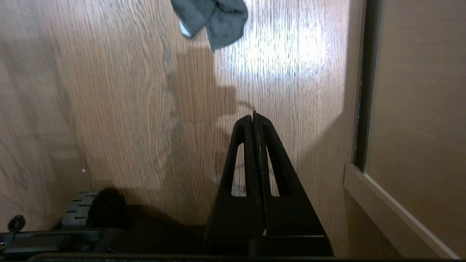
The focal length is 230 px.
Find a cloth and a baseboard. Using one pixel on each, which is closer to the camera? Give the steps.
Cloth: pixel (213, 18), depth ≈ 44.3 cm
Baseboard: pixel (386, 214), depth ≈ 38.1 cm
Compare the depths: 38.1 < 44.3
Closer to the camera: baseboard
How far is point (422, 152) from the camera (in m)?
0.312
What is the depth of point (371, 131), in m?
0.439
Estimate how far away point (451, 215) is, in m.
0.272
